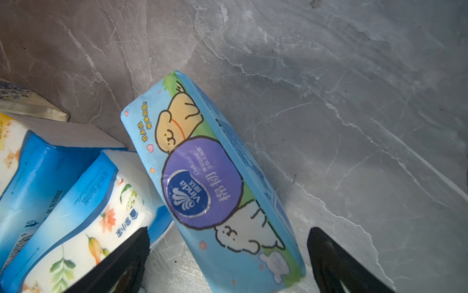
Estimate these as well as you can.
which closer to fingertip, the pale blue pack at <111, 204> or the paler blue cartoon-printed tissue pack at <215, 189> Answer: The fingertips lie closer to one of the pale blue pack at <111, 204> and the paler blue cartoon-printed tissue pack at <215, 189>: the paler blue cartoon-printed tissue pack.
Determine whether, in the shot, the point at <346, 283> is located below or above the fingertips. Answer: In the shot, the point at <346, 283> is below the fingertips.
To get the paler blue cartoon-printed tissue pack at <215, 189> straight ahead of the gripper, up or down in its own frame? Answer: For pointing at the paler blue cartoon-printed tissue pack at <215, 189>, the required vertical shift in gripper coordinates is up.
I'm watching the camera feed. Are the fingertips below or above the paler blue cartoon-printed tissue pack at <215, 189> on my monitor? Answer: The fingertips appear below the paler blue cartoon-printed tissue pack at <215, 189> in the picture.
